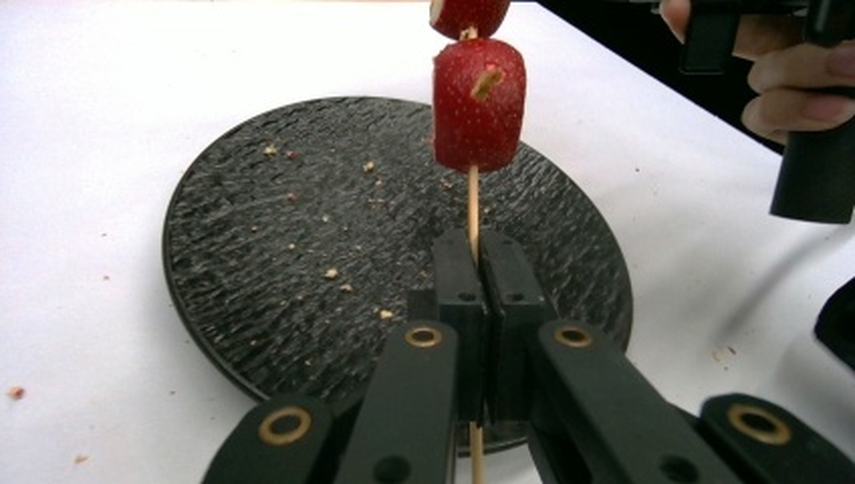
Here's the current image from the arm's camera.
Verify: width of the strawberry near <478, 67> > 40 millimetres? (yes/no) no
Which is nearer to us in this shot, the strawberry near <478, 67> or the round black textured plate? strawberry
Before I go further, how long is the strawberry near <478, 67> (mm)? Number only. 28
